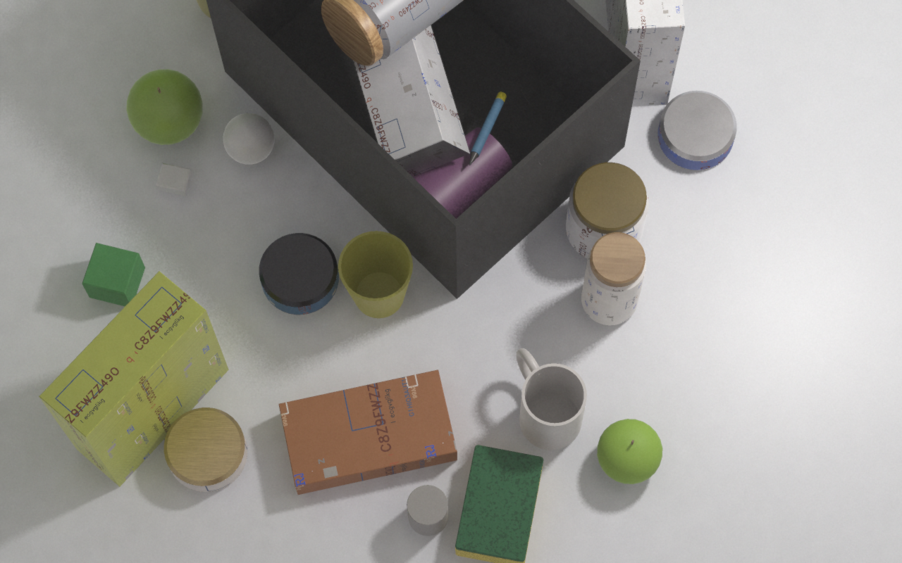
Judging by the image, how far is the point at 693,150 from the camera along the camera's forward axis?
87.07 inches

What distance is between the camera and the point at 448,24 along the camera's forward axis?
7.549ft

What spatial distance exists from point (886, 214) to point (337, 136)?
61.6 centimetres

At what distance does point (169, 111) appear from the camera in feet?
7.191

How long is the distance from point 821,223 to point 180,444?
2.422ft

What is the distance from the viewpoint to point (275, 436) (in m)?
2.143

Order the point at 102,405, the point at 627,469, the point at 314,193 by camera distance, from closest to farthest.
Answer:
the point at 102,405 → the point at 627,469 → the point at 314,193

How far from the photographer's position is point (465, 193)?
84.90 inches

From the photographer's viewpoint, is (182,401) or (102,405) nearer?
(102,405)

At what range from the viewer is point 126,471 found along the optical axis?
2.108 m

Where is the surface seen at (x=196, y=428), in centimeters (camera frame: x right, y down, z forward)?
(-26.7, 15.5, 211.0)

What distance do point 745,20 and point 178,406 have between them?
2.564 ft

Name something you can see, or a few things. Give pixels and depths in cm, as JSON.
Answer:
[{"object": "mug", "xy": [550, 402], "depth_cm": 214.9}, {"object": "sponge", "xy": [499, 505], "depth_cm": 207.7}]

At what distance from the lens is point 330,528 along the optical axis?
2109 mm

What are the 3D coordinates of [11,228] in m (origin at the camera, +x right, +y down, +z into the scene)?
(-0.485, -0.059, 2.225)

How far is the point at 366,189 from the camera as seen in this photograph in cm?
216.1

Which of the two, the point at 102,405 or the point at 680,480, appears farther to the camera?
the point at 680,480

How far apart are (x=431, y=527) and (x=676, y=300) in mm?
372
